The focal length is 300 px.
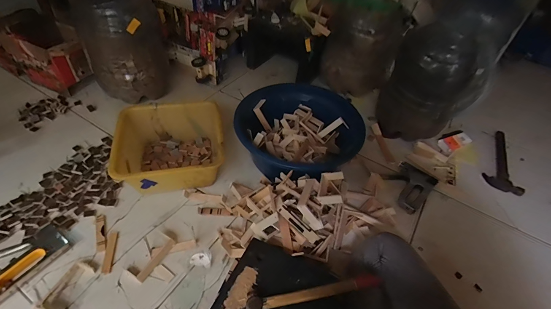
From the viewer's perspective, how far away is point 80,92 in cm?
103.8

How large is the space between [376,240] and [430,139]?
557mm

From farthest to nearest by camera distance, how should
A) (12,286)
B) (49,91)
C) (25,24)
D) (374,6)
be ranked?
(374,6), (49,91), (25,24), (12,286)

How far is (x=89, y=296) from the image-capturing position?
2.007 feet

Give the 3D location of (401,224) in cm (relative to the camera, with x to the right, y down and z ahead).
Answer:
(32.1, 17.9, 75.8)

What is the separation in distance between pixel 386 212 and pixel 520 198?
465mm

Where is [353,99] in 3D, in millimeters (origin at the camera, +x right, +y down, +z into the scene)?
(301, -214, 1149)

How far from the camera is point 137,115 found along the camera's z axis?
0.839 m

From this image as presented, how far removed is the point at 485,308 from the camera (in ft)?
2.148

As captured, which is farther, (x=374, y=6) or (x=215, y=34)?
(x=374, y=6)

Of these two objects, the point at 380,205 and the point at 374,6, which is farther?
the point at 374,6

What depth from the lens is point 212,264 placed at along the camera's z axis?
66.1cm

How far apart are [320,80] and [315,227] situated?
2.245 feet

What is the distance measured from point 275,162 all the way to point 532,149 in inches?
35.33

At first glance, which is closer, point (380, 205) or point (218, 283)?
point (218, 283)

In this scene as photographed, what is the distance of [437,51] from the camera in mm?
772

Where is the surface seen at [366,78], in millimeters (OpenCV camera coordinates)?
(335, -282, 1095)

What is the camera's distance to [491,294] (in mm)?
673

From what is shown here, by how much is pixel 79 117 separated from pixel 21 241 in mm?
424

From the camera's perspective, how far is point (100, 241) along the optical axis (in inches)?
27.01

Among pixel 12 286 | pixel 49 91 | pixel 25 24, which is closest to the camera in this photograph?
pixel 12 286

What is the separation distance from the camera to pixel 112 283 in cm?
62.8

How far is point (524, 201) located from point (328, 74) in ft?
2.444
